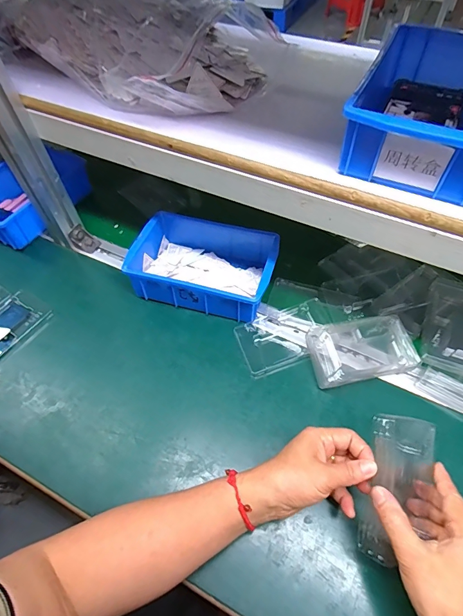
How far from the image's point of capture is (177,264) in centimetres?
56.8

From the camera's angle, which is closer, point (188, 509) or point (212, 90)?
point (188, 509)

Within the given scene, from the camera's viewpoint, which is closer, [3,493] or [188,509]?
[188,509]

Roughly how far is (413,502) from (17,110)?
0.642 m

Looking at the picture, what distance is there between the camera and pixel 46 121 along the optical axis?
0.480 metres

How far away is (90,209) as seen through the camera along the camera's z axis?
2.310ft

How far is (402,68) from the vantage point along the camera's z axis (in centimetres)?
41.6

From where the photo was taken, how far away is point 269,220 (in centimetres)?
96.7

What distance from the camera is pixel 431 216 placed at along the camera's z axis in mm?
324

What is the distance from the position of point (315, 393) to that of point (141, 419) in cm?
22.0

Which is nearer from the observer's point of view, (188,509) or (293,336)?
(188,509)

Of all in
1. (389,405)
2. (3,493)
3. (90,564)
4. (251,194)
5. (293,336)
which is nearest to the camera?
(90,564)

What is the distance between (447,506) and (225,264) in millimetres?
406

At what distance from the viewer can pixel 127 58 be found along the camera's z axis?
399mm

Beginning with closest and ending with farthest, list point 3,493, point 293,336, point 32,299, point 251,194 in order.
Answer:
1. point 251,194
2. point 293,336
3. point 32,299
4. point 3,493

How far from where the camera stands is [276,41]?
42.2 centimetres

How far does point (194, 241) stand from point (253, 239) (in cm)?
10.6

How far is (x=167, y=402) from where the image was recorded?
0.466m

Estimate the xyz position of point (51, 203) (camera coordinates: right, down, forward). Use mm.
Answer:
(-270, -156, 555)

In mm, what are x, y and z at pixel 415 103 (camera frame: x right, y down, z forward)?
(194, -216, 389)

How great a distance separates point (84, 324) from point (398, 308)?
44.2 cm

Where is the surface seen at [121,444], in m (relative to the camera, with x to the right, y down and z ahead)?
(-0.133, 0.165, 0.444)

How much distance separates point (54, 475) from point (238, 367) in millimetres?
249
